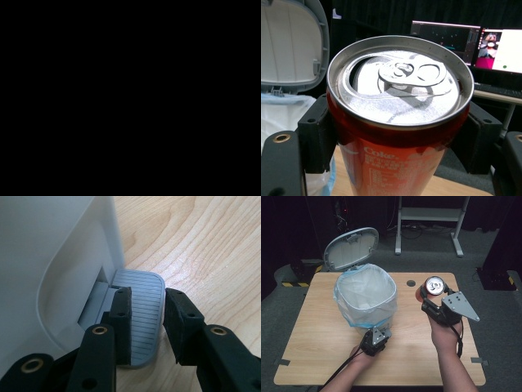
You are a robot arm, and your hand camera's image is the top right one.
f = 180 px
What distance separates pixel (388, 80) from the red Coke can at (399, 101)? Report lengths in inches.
0.4
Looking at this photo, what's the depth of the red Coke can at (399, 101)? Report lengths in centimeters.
7.4
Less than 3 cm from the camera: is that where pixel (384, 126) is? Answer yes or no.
No.
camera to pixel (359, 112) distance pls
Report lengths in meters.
0.068
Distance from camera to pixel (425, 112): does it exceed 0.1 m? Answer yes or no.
No.
